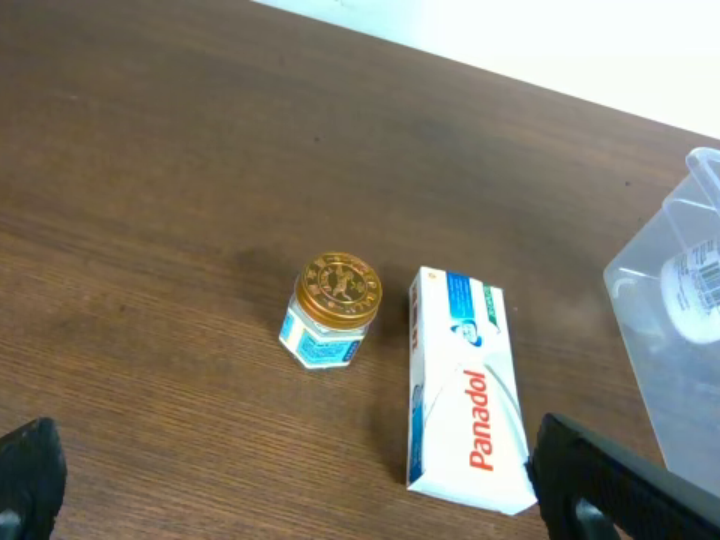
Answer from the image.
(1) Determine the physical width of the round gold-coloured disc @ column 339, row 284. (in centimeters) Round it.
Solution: 4 cm
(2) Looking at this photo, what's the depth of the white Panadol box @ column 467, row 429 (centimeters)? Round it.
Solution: 22 cm
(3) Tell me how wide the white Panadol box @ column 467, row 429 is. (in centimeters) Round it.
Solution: 5 cm
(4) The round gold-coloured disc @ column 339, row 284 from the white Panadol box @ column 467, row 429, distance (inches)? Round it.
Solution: 3 in
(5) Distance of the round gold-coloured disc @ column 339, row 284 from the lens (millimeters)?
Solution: 225 mm
